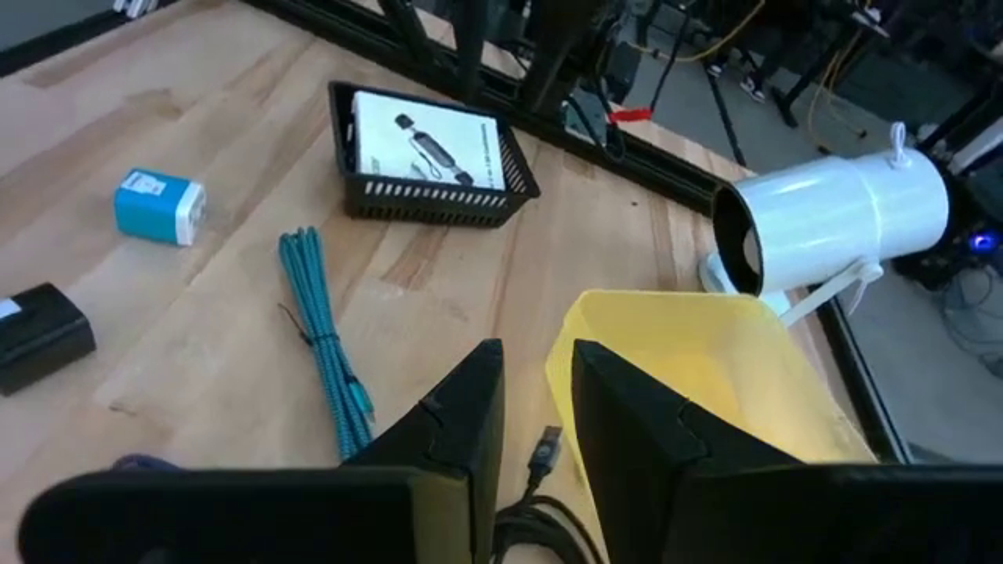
(1) Tell me the actual length of the white box at [423, 141].
Solution: About 4.7 inches.
(2) What distance separates the black basket from the camera?
Solution: About 14.3 inches.
